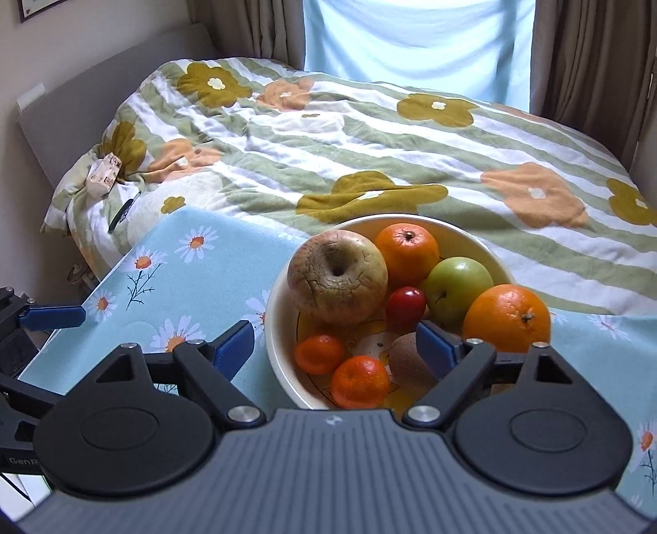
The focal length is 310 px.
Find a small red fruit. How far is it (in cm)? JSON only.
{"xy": [405, 308], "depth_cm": 22.0}
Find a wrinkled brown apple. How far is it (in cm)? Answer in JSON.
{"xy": [336, 279], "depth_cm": 20.6}
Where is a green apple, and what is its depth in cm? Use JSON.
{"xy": [458, 290], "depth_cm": 20.5}
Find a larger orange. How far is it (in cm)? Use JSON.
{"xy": [507, 318], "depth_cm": 15.3}
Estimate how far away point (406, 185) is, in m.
0.67
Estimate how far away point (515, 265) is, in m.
0.49
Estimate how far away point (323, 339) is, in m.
0.20
